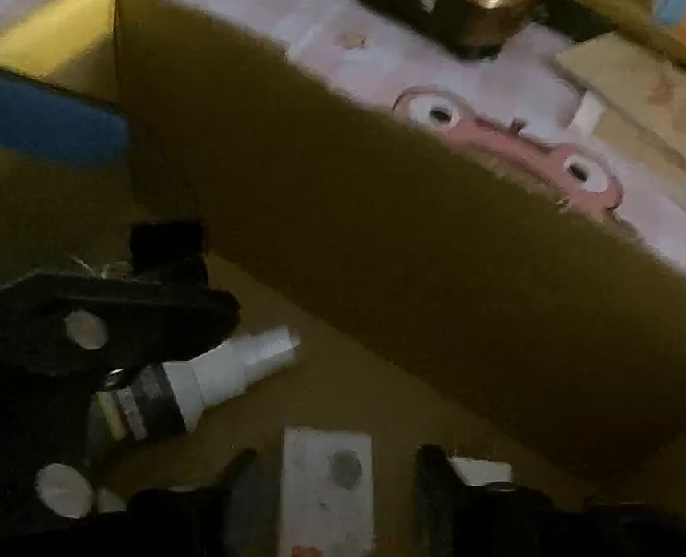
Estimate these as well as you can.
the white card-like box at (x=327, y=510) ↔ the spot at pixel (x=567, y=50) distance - 0.37 meters
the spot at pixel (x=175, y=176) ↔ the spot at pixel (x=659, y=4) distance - 0.41 meters
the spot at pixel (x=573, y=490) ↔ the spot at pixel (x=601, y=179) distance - 0.19 meters
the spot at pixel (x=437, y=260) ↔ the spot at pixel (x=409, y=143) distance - 0.04 meters
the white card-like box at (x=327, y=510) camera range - 0.19 meters
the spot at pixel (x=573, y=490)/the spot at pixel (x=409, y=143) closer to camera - The spot at pixel (x=409, y=143)
